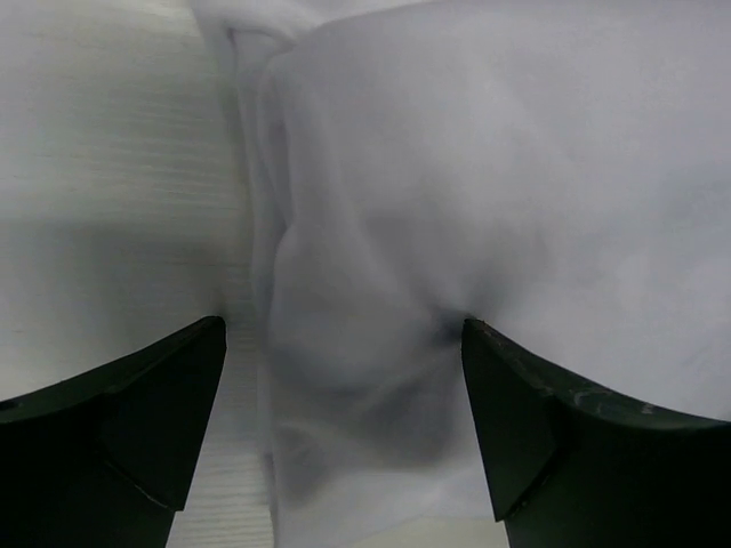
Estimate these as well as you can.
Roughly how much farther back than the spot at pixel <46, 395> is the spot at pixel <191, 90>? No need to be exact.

3cm.

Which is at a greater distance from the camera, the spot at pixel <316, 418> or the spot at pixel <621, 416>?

The spot at pixel <316, 418>.

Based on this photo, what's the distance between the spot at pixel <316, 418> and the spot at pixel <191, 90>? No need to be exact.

12cm.

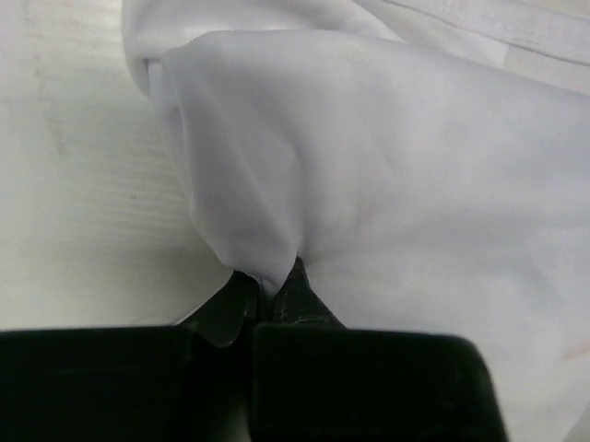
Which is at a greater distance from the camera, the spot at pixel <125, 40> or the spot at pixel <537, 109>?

The spot at pixel <537, 109>.

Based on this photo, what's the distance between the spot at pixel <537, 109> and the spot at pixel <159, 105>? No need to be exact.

15cm.

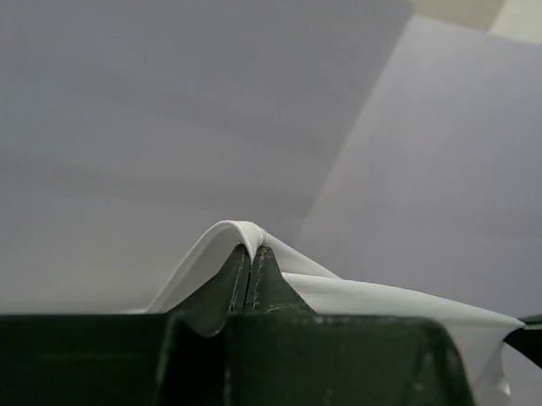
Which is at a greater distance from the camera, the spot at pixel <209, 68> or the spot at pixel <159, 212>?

The spot at pixel <159, 212>.

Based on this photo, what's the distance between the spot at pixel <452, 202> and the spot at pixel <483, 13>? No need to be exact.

40cm.

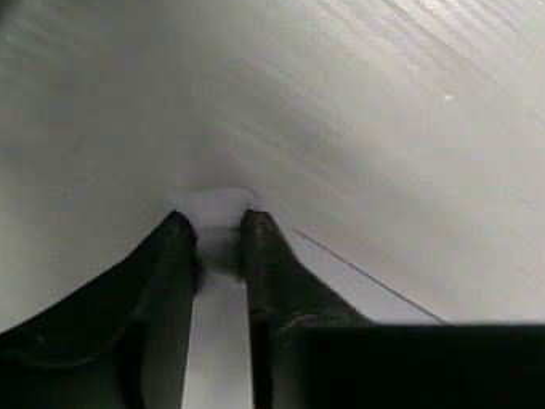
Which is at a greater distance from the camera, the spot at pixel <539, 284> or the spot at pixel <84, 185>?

The spot at pixel <539, 284>.

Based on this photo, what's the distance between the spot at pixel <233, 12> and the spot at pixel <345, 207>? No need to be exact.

5cm.

